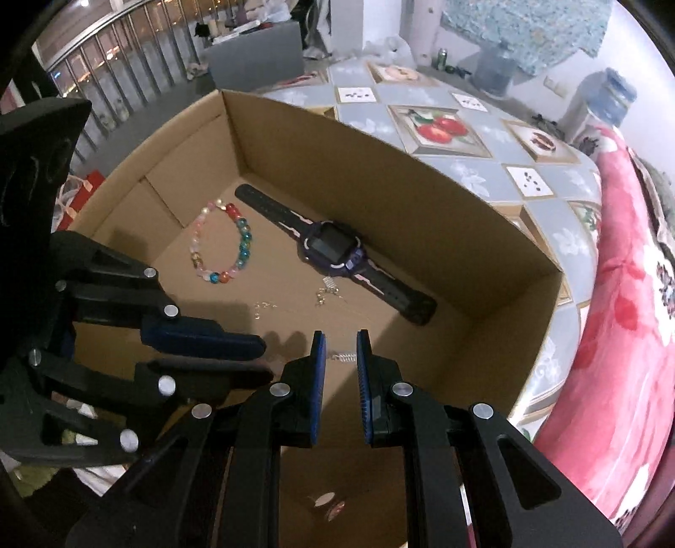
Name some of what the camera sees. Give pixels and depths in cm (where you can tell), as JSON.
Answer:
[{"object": "pink blanket", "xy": [624, 295]}, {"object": "open cardboard box", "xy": [379, 189], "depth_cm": 16.2}, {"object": "silver spring earring", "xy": [344, 358], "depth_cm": 19.2}, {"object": "small silver earring", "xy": [329, 287], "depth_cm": 21.4}, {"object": "purple-faced watch", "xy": [333, 249], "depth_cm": 21.3}, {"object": "fruit-print cloth", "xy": [464, 126], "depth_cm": 31.3}]

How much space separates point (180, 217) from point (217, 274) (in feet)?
0.276

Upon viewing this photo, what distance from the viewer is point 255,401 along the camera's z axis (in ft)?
0.229

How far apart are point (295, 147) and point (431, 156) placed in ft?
0.594

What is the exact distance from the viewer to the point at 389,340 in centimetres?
19.7

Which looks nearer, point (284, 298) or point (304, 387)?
point (304, 387)

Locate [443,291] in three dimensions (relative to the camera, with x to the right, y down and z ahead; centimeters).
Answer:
(7.8, 1.1, 19.6)

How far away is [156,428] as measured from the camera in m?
0.061

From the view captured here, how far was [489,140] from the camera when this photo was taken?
302 millimetres

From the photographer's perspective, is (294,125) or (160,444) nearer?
(160,444)

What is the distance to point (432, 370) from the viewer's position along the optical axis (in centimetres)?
18.5

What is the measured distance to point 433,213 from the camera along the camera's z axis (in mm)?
145

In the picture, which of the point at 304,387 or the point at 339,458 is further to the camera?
the point at 339,458

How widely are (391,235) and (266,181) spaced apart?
0.508ft

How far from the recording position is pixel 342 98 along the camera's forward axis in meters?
0.335

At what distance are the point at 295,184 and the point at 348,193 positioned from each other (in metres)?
0.067

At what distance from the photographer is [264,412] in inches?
2.61

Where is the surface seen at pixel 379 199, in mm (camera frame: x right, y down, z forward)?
(23, -53, 169)
